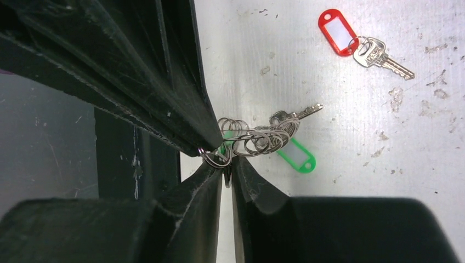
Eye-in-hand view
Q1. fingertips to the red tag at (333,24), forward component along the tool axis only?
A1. 13.9 centimeters

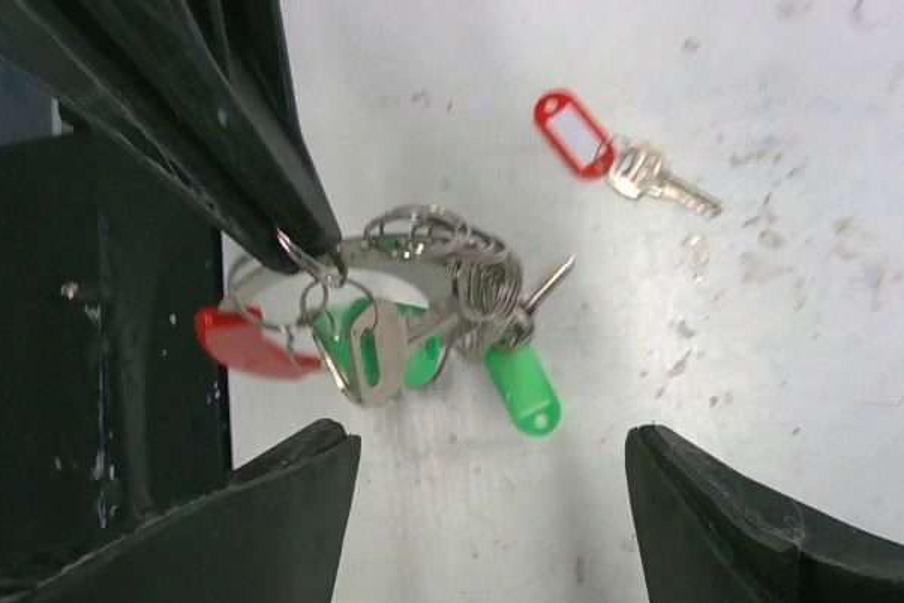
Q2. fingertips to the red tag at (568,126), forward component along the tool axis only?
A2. 19.8 centimeters

